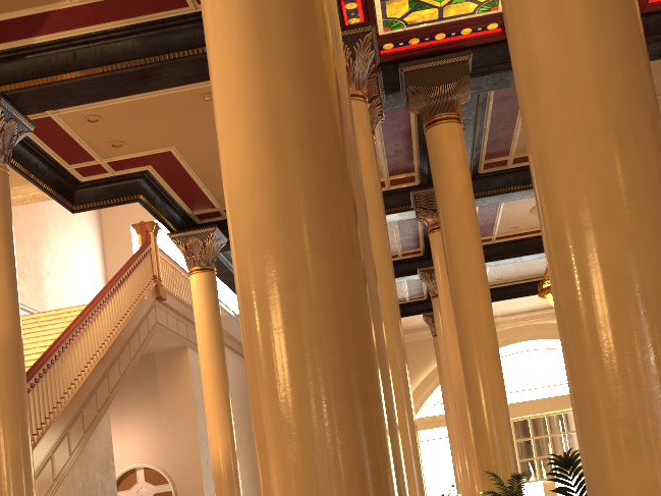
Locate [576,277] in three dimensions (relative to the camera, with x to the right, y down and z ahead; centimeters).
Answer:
(62, 7, 220)

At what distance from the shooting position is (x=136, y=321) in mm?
15126

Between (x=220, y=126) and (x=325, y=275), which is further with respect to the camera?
(x=220, y=126)

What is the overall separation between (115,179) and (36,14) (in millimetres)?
3398

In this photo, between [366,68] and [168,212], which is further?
[168,212]

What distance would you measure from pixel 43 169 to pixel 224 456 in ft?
13.5

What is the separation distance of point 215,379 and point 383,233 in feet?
16.0

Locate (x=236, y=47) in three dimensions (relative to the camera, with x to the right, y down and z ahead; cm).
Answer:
(-25, -52, 243)

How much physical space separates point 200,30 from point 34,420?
211 inches

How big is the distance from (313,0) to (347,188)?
53 centimetres

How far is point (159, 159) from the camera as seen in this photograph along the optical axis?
1036 cm

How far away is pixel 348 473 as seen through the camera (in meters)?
2.10

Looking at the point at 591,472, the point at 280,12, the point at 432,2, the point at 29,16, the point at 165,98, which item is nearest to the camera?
the point at 591,472

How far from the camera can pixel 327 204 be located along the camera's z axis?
2.31 metres

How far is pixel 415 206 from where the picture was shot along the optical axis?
11.6 meters

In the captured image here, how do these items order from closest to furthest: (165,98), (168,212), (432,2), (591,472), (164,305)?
(591,472) → (432,2) → (165,98) → (168,212) → (164,305)

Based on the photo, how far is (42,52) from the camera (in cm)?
778

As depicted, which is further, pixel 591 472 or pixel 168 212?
pixel 168 212

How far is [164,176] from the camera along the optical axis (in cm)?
1086

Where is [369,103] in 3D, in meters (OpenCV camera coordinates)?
(0.35, -1.30, 8.31)

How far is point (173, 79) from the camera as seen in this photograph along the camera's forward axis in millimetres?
8024

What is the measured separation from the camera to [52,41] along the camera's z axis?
25.4 feet

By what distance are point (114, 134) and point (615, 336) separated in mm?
8171
